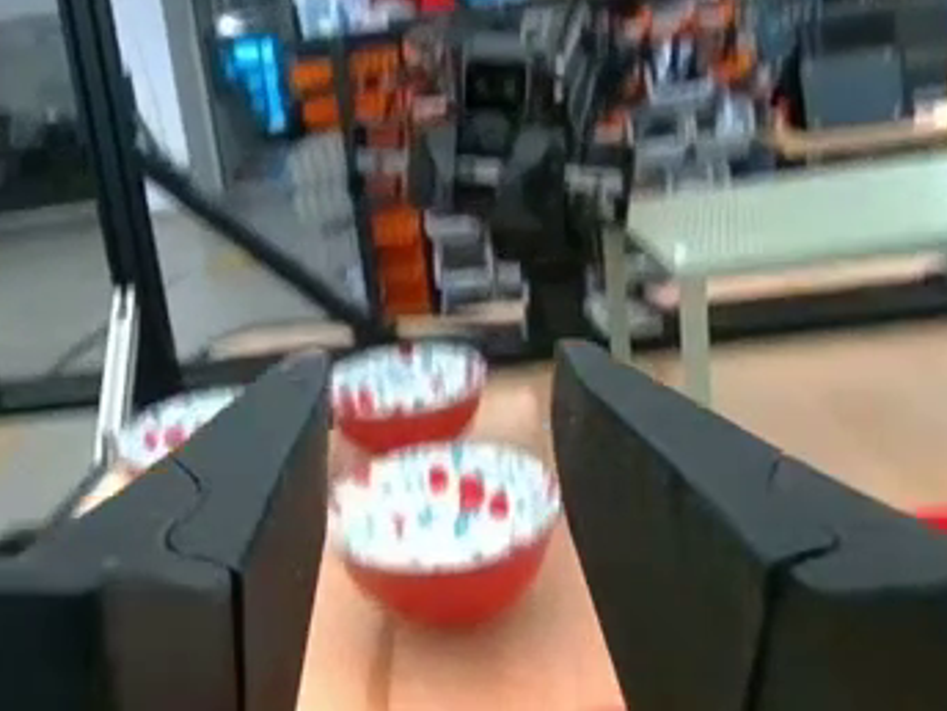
Question: Looking down the gripper's axis, how far ahead of the tips is the red bowl at pixel (444, 511)? [mm]
Answer: Around 302 mm

Question: Need to align with the red bowl at pixel (444, 511): what's my horizontal and vertical correction? [mm]
Answer: Right 42 mm, then down 259 mm

